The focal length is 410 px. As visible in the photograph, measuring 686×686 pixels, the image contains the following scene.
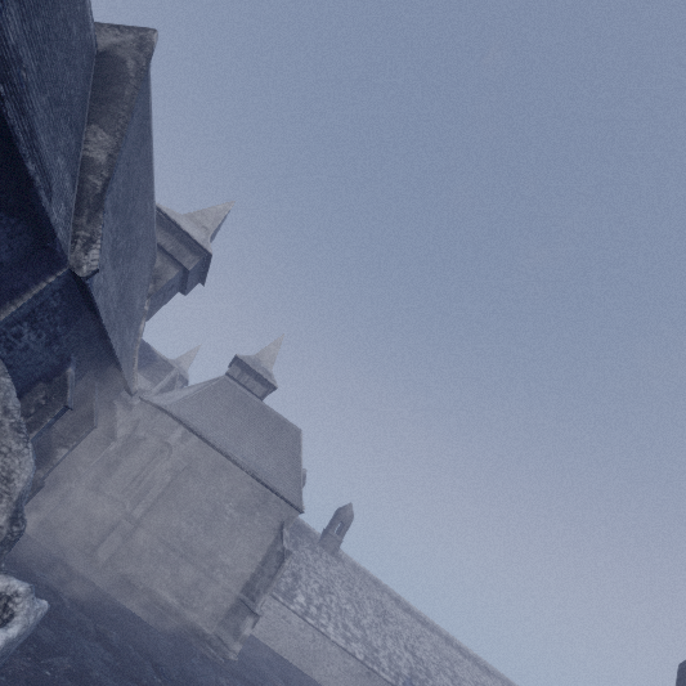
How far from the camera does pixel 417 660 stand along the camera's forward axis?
37.1 meters

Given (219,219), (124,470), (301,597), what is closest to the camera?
(124,470)

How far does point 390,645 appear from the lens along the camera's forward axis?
3620cm

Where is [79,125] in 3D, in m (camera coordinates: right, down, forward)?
(-6.02, -4.94, 9.00)

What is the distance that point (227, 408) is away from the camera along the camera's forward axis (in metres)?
26.7

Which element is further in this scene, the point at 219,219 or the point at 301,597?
the point at 301,597

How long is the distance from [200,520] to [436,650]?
3136 cm

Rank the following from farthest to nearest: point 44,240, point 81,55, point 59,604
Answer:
point 59,604 → point 81,55 → point 44,240

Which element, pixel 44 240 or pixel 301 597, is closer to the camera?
pixel 44 240

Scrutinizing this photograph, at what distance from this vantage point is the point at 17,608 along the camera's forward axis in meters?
6.92

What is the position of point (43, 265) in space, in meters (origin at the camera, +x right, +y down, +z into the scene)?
(-6.35, -1.64, 8.37)

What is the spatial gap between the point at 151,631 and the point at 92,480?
8.12m

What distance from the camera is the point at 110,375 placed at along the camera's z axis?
16520mm

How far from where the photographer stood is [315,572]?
36.6m

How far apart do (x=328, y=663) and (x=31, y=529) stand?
83.2 feet

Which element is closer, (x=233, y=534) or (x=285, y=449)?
(x=233, y=534)

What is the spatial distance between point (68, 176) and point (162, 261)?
1473 centimetres

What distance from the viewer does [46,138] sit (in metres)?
6.83

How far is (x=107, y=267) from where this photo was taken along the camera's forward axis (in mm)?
11389

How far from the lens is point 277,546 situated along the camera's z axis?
73.5 ft

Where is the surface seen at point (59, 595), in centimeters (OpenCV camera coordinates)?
(-976, 863, 1378)

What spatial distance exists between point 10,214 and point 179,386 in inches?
1846

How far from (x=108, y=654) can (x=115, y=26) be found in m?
18.3
